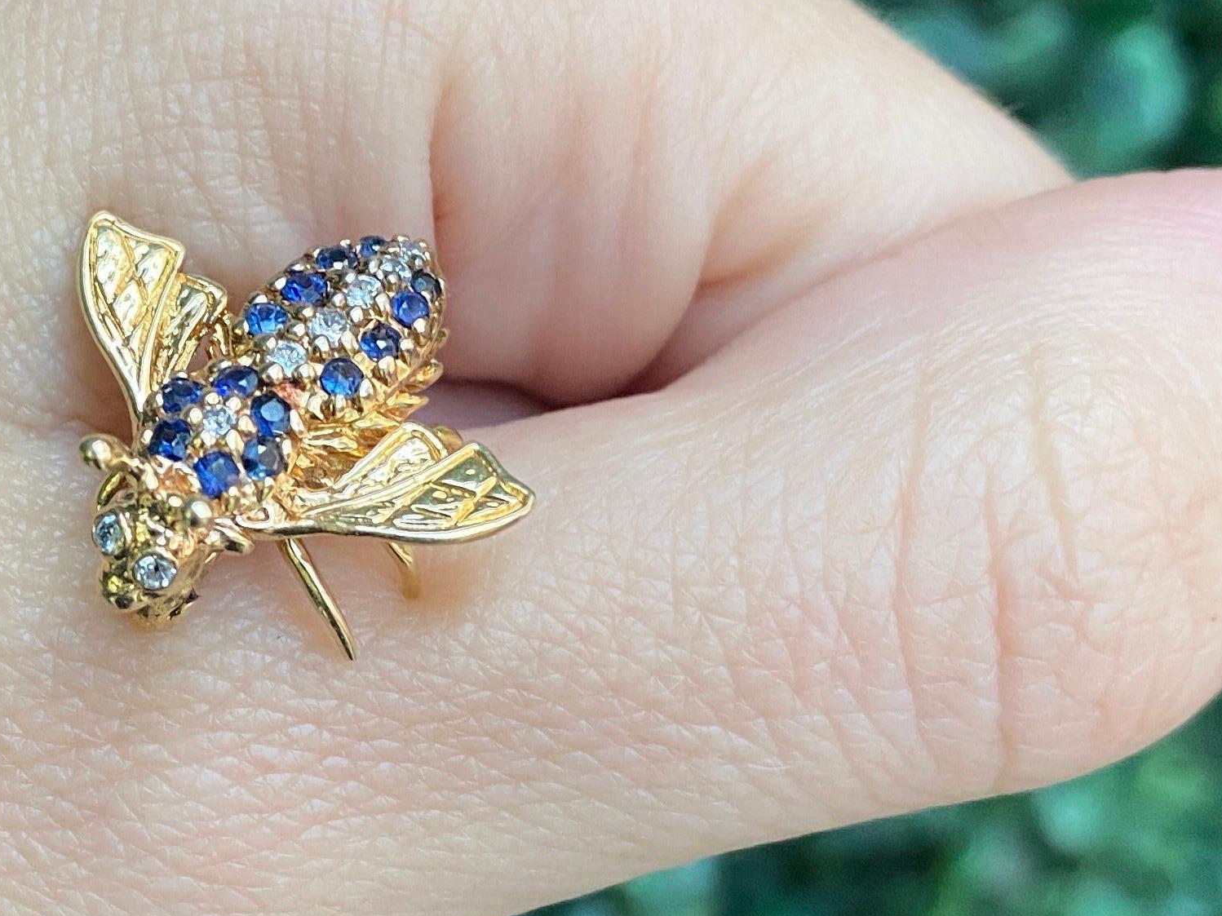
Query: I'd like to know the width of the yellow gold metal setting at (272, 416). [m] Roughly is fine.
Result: My estimate is 0.02 m.
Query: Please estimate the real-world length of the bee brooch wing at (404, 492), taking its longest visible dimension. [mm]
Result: That's around 12 mm.
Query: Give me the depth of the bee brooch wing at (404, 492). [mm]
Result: 107 mm.
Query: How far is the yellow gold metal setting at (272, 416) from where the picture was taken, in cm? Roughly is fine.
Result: Approximately 11 cm.
